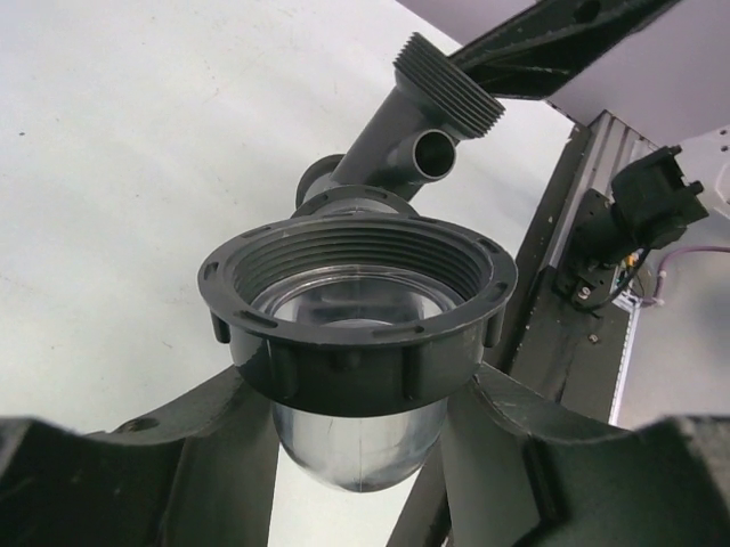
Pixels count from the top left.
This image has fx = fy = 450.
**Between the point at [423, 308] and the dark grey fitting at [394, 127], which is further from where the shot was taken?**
dark grey fitting at [394, 127]

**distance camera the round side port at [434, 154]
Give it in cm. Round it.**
21

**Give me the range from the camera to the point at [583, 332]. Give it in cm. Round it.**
50

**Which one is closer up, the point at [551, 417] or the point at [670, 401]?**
point at [551, 417]

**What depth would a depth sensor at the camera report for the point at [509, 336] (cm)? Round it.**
47

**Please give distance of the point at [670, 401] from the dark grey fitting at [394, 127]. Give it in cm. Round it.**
47

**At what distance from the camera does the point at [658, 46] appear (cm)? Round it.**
63

